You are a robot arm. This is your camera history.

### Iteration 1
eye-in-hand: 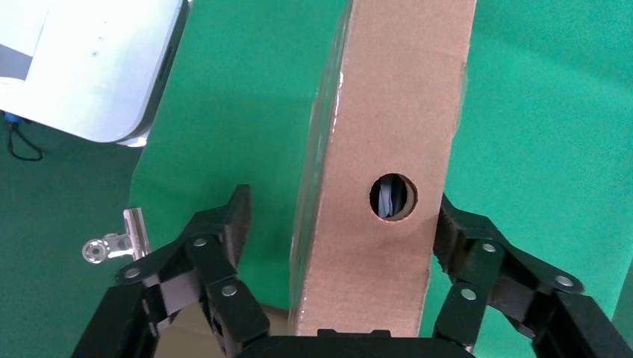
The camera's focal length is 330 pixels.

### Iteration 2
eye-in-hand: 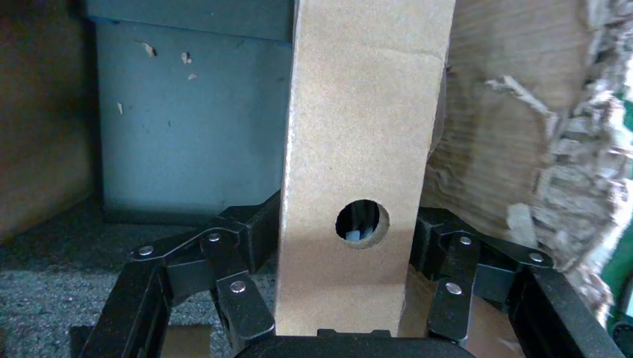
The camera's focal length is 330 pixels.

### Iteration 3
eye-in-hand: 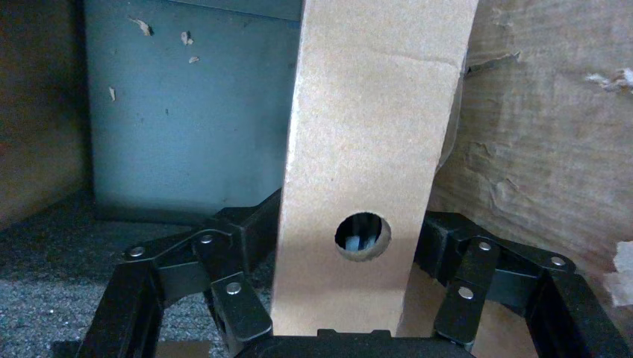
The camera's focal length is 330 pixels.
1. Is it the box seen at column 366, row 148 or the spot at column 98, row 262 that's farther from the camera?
spot at column 98, row 262
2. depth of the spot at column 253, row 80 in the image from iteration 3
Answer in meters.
0.267
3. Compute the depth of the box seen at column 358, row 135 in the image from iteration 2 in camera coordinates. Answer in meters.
0.112
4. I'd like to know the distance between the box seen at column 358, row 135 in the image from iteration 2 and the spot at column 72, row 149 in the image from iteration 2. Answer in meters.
0.288
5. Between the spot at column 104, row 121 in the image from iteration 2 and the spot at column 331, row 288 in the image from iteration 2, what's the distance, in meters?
0.273
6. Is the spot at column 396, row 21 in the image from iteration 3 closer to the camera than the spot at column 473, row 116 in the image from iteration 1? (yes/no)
Yes.
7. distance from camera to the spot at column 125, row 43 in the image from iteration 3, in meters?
0.246
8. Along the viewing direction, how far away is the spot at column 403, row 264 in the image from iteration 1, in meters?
0.126
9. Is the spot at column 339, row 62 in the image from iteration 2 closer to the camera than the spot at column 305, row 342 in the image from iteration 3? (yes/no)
No.
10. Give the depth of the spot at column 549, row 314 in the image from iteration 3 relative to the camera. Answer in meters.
0.091
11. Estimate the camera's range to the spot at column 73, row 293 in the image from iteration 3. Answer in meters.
0.192
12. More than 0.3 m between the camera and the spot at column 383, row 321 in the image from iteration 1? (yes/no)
No.
